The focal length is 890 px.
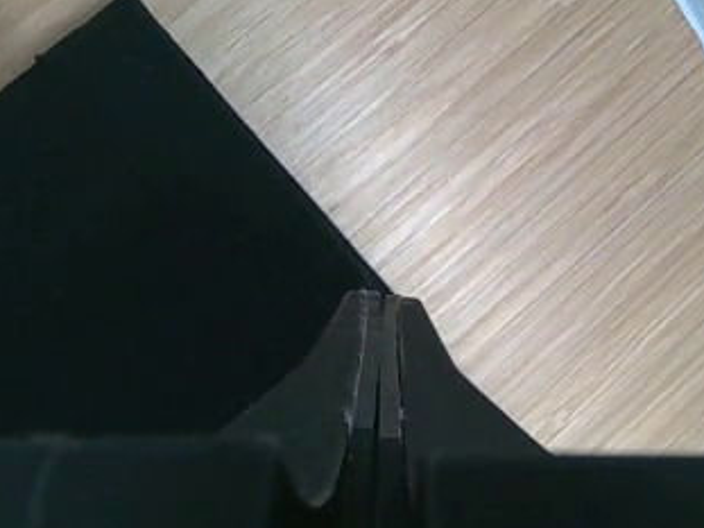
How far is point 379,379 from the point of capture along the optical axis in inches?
4.13

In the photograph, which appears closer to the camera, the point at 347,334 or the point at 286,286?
the point at 347,334

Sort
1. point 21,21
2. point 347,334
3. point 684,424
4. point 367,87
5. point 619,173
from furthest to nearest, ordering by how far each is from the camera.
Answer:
1. point 684,424
2. point 619,173
3. point 367,87
4. point 21,21
5. point 347,334

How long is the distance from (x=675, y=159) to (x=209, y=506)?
0.664ft

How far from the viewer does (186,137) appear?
0.181m

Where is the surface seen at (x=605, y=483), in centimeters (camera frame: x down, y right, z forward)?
(0.8, 1.0, 3.4)

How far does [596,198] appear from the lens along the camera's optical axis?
0.212m

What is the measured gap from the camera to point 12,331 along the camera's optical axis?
0.180 meters

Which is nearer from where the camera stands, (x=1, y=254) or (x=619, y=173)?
(x=1, y=254)

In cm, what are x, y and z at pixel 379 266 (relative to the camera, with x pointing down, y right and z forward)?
(0.0, 0.6, 20.2)

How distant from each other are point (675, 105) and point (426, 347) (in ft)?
0.418

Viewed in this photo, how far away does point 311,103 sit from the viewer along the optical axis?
18.8cm

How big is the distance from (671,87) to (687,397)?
0.083 meters

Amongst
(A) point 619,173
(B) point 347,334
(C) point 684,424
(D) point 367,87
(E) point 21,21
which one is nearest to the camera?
(B) point 347,334

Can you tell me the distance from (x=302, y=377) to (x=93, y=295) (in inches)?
3.53

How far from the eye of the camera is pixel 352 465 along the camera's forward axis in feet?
0.261

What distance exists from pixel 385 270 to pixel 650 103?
7.6cm

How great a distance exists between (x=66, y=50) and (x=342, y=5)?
0.185 ft

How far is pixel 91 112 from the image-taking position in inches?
6.91

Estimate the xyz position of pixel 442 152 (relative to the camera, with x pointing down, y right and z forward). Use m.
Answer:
(-0.025, 0.021, 0.199)

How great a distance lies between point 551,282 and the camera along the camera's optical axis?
8.44 inches

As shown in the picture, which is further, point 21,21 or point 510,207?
point 510,207

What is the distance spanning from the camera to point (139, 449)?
3.6 cm
